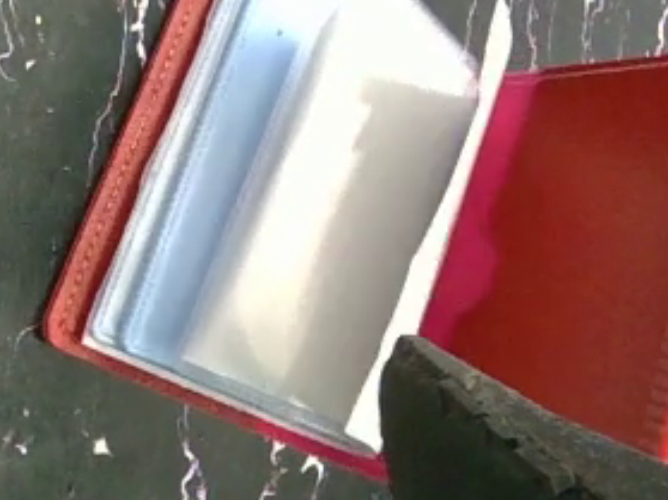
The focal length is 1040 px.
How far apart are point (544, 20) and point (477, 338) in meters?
0.215

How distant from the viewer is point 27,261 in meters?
0.214

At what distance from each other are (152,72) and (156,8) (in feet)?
0.050

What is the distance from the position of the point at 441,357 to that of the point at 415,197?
0.326 ft

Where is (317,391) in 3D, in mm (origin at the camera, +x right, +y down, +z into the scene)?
(-5, 30, 226)

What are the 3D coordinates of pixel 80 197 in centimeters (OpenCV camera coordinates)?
(-5.6, -1.2, 22.4)

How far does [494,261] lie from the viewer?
0.759 feet

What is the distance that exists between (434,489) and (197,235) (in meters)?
0.112

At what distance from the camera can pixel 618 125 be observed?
226mm

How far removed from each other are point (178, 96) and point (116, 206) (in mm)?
30

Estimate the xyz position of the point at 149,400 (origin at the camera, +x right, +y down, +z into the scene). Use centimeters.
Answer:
(-4.6, 3.8, 25.6)

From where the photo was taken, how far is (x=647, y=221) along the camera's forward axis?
21.3cm

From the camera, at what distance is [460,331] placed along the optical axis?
0.754ft

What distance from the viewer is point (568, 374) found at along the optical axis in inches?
8.32

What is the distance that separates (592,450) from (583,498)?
1.5 cm

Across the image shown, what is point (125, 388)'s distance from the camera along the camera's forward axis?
248 mm

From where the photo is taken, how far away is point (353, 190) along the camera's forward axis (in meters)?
0.228

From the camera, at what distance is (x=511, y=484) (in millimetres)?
105
